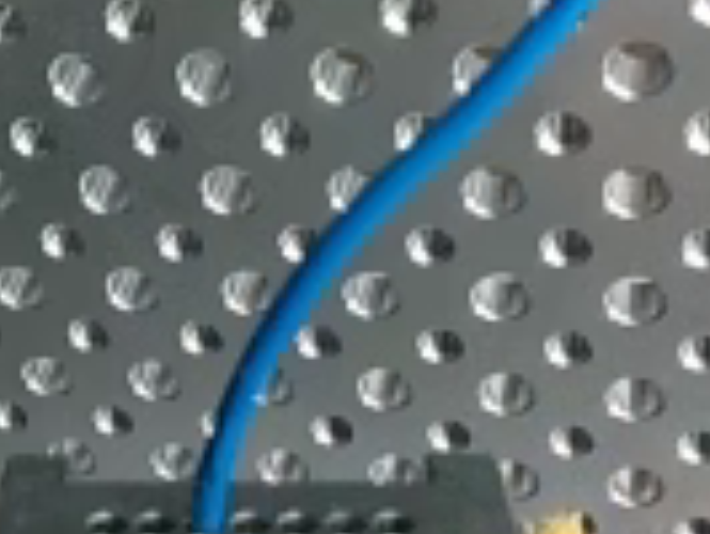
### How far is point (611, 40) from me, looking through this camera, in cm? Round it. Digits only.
22

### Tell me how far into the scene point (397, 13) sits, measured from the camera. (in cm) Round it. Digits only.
23

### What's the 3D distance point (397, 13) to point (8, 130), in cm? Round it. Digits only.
6

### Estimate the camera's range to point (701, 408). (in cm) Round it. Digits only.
26

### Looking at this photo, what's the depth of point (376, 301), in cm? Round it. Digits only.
26

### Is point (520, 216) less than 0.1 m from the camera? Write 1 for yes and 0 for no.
0

